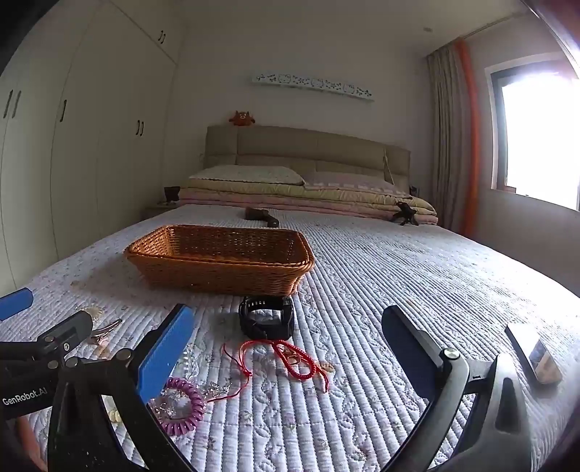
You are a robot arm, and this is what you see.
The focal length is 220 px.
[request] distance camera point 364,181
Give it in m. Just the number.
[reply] 1.39
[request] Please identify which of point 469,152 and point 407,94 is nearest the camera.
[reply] point 469,152
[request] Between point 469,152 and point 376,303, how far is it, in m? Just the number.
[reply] 2.06
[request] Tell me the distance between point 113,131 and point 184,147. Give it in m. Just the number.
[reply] 0.82
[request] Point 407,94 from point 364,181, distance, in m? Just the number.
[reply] 1.43
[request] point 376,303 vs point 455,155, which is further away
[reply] point 455,155
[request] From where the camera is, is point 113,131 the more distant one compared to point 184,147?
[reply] no
